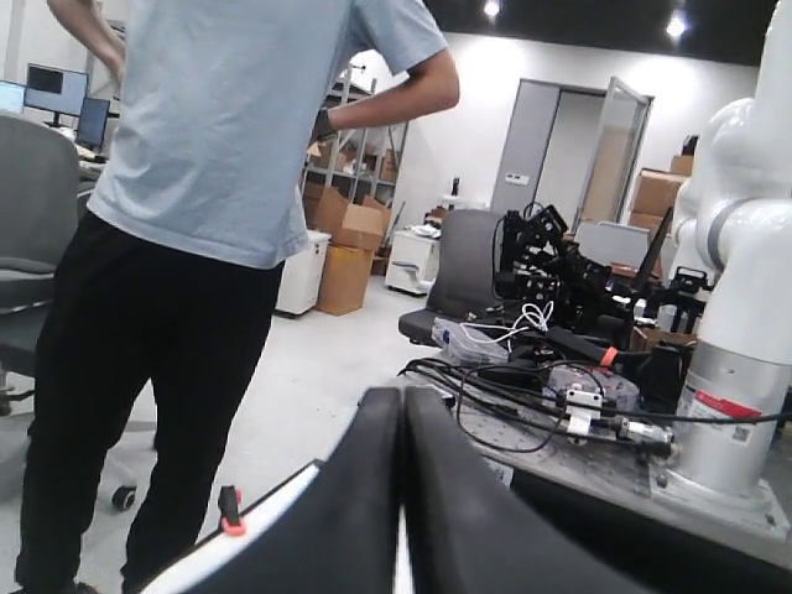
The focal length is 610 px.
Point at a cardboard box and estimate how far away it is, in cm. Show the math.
Location: (658, 186)
Edges: (654, 215), (664, 172)
Apparent size = √((664 - 654)² + (215 - 172)²) = 44 px
Physical size ≈ 22.8 cm
Distance = focal length · physical size / apparent size = 610 · 22.8 / 44 = 316.1 cm
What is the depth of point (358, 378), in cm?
297.0
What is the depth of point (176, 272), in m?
0.949
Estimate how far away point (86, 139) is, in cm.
403.3
